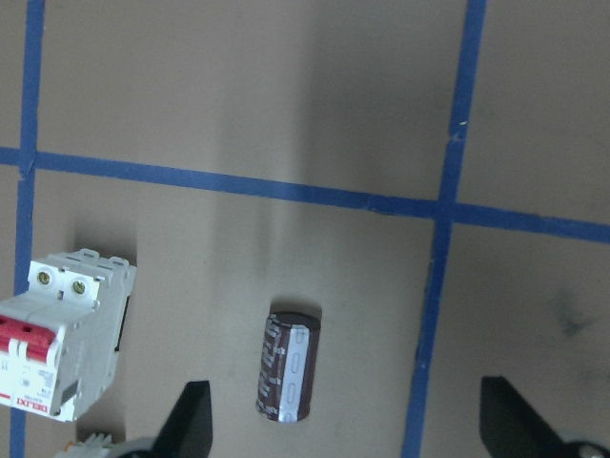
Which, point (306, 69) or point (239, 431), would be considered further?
point (239, 431)

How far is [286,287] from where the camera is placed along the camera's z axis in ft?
0.832

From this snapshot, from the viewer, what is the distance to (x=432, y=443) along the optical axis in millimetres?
259

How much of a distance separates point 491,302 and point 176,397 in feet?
0.630

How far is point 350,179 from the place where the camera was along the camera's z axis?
24.5 centimetres

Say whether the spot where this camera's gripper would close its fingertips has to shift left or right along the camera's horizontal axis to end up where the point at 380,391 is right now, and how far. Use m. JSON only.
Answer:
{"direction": "right", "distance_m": 0.030}

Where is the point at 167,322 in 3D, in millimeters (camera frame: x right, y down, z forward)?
(-83, 56, 259)

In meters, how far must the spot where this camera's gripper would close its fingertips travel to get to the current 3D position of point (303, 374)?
0.075

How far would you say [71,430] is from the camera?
0.269 metres

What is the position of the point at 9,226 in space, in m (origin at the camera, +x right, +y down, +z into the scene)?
(-0.176, -0.001, 0.258)

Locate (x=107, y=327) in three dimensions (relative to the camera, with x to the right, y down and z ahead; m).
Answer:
(-0.108, 0.053, 0.236)

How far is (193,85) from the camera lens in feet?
0.801

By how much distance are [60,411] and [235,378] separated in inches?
3.58

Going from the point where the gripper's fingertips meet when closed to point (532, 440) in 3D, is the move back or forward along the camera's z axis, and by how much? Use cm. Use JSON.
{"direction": "back", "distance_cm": 5.0}

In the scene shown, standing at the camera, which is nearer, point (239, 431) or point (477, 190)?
point (477, 190)

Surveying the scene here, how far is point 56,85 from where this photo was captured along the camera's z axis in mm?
248

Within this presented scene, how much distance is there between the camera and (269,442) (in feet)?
0.867

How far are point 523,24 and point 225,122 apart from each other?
0.168 meters

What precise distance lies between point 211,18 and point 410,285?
0.184 m

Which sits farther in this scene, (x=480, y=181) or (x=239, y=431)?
(x=239, y=431)

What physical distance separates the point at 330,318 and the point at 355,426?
6.7 cm

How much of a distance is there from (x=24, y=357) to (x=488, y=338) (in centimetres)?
23.3

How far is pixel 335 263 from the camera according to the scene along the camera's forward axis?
25.1 centimetres

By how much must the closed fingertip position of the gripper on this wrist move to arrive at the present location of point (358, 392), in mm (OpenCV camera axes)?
(17, 38, 98)

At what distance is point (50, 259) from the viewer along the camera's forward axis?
0.734ft
